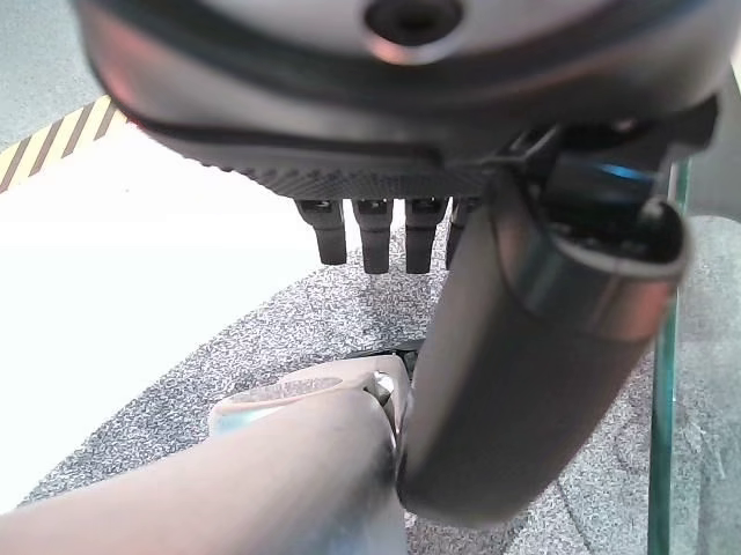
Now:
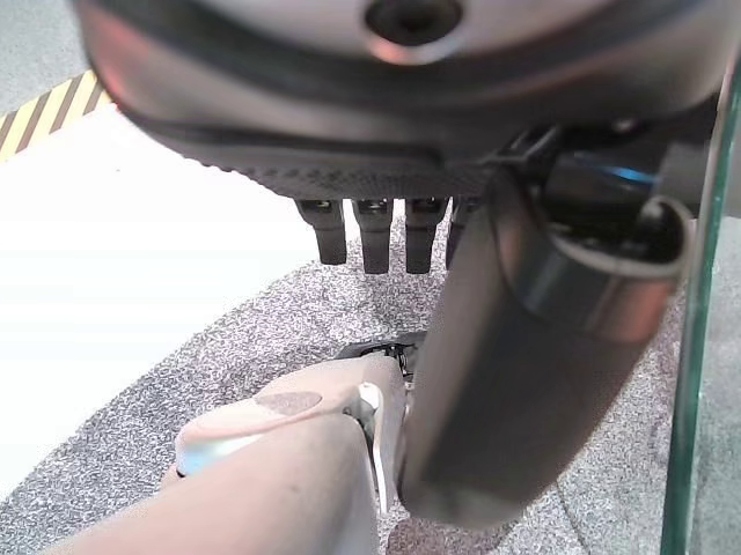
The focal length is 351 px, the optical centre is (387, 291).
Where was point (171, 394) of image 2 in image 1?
[177, 405]
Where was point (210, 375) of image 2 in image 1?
[214, 385]
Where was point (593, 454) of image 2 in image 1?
[595, 457]
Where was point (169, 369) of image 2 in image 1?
[175, 380]
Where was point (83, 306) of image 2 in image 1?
[92, 321]
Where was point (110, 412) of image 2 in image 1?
[116, 424]
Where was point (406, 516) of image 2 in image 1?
[411, 523]
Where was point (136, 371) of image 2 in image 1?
[142, 383]
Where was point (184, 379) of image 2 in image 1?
[189, 390]
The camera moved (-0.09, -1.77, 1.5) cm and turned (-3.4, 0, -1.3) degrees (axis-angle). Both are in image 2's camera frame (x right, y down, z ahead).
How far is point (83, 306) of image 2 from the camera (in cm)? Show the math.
Same point in image 1: (92, 321)
Lens distortion: small
With the camera's turn undone = (92, 321) rotated by (3.4, 0, 1.3) degrees = (92, 293)
Parallax in y = 293 − 306 = -13 px
Pixels from centre = 293 − 291 = 2 px
Depth = (focal length × move down − pixels from centre × move ahead) ÷ parallax = (351 × (-1.77) − 2 × 1.5) ÷ (-13) = (-621.27 − 3) ÷ (-13) = -624.27 ÷ (-13) = 48.0 cm
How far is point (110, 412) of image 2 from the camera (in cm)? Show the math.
Same point in image 1: (116, 424)
Lens distortion: small
With the camera's turn undone = (116, 424) rotated by (3.4, 0, 1.3) degrees = (119, 395)
Parallax in y = 395 − 412 = -17 px
Pixels from centre = 395 − 291 = 104 px
Depth = (focal length × move down − pixels from centre × move ahead) ÷ parallax = (351 × (-1.77) − 104 × 1.5) ÷ (-17) = (-621.27 − 156) ÷ (-17) = -777.27 ÷ (-17) = 45.7 cm
